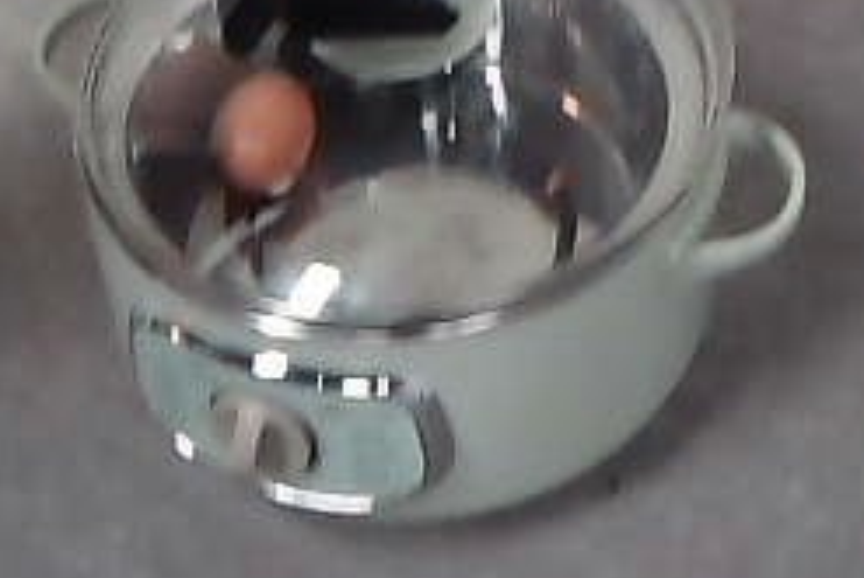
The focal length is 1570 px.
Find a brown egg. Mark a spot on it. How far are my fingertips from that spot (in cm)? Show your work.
Where the fingertips would meet: pixel (439, 373), depth ≈ 13.4 cm
Brown egg: pixel (267, 124), depth ≈ 63.8 cm
Ahead = object depth − fingertip depth = 63.8 − 13.4 = 50.4 cm
Right of the fingertips ≈ -7.0 cm
Down from the fingertips ≈ -0.4 cm
Straight-line distance = √(ahead² + right² + down²) = √(50.4² + (-7.0)² + (-0.4)²) = 50.9 cm
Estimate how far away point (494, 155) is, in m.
0.68
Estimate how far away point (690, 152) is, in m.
0.56
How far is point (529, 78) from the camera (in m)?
0.65
